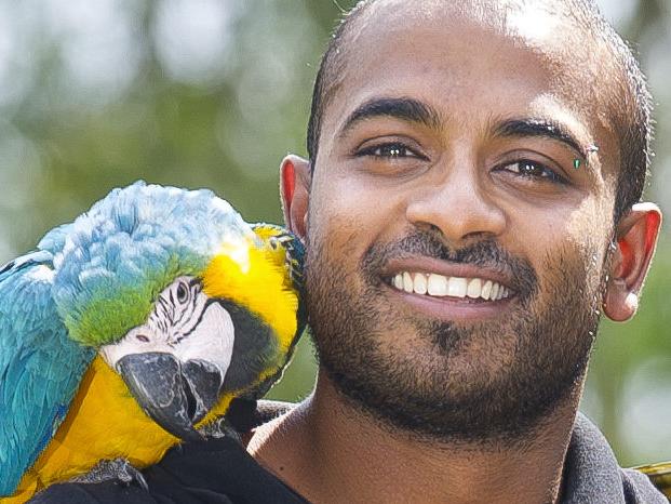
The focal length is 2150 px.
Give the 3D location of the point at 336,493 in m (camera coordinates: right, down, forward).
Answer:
(0.00, 0.57, 5.09)

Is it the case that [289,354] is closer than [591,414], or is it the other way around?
[289,354]

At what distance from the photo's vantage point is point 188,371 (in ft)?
16.0

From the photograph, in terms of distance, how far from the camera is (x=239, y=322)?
502 centimetres

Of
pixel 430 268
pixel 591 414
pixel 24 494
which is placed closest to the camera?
pixel 430 268

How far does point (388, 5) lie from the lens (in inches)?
204

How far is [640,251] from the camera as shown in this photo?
17.8ft

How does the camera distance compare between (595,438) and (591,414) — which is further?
(591,414)

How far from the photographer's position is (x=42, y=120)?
19.9m

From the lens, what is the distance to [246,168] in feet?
63.4

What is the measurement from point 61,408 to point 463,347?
1.13 m

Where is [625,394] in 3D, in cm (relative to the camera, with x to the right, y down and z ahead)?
(237, 116, 1762)

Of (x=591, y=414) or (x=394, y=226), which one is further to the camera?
(x=591, y=414)

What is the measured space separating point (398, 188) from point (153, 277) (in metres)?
0.58

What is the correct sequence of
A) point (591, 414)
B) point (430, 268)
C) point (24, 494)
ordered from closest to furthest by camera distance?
point (430, 268)
point (24, 494)
point (591, 414)

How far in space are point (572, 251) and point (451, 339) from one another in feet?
1.25

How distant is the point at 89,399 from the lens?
5.29 metres

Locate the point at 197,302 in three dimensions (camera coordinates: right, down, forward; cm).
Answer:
(-32, 12, 493)

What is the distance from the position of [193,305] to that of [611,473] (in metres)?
1.04

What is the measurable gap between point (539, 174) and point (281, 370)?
871mm

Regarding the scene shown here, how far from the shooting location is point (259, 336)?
5054 mm

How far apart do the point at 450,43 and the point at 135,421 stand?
118 centimetres

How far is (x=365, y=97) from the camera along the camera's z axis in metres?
4.99
